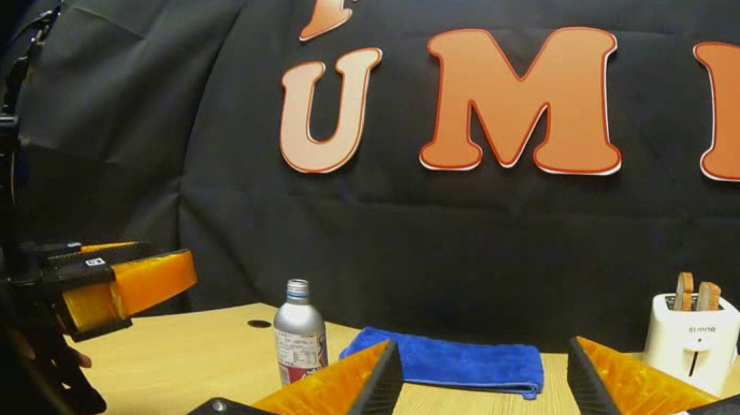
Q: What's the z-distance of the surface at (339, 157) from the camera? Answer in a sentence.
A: The distance between the lens and the surface at (339, 157) is 0.750m.
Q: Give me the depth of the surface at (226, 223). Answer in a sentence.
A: Looking through the camera, the surface at (226, 223) is about 0.949m away.
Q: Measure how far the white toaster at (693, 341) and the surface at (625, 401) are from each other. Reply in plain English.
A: Straight-line distance, the white toaster at (693, 341) to the surface at (625, 401): 0.340m.
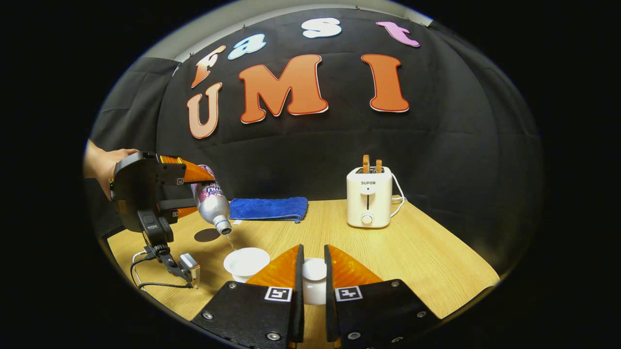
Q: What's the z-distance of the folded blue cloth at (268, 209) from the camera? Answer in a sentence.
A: The distance between the lens and the folded blue cloth at (268, 209) is 0.569m.
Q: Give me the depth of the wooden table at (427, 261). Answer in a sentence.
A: Looking through the camera, the wooden table at (427, 261) is about 0.197m away.
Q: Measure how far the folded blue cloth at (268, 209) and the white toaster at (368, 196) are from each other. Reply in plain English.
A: Straight-line distance, the folded blue cloth at (268, 209) to the white toaster at (368, 196): 0.378m.
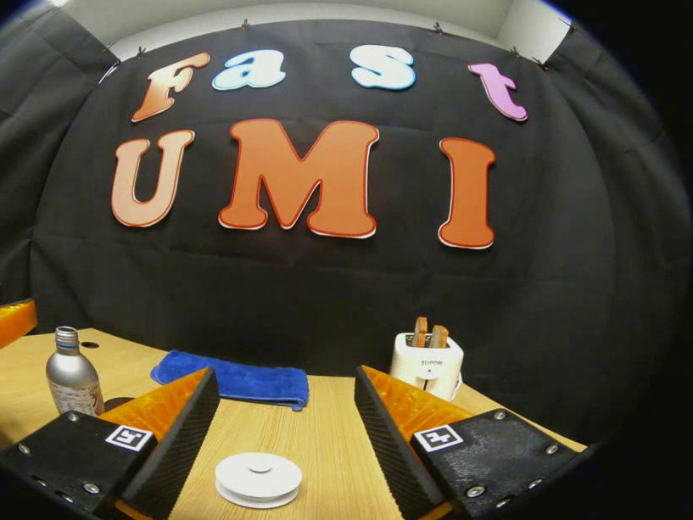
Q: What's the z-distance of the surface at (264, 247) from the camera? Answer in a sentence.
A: The distance between the lens and the surface at (264, 247) is 0.600m.
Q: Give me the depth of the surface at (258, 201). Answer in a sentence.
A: Looking through the camera, the surface at (258, 201) is about 0.597m away.
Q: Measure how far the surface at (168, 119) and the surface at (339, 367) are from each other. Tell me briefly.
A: Straight-line distance, the surface at (168, 119) to the surface at (339, 367): 0.953m.
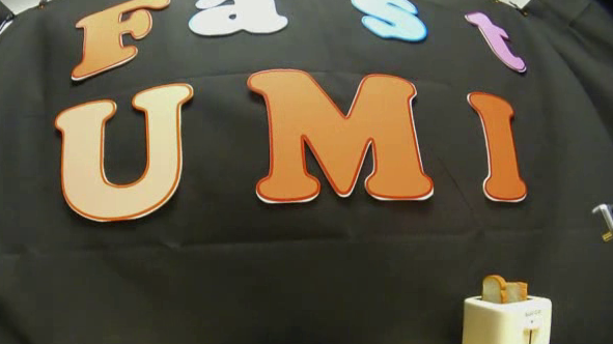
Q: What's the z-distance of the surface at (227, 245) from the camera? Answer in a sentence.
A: The distance between the lens and the surface at (227, 245) is 0.542m.
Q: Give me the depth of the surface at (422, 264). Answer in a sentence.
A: Looking through the camera, the surface at (422, 264) is about 0.635m away.
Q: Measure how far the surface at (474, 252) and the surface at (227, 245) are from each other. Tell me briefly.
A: Straight-line distance, the surface at (474, 252) to the surface at (227, 245): 0.515m.
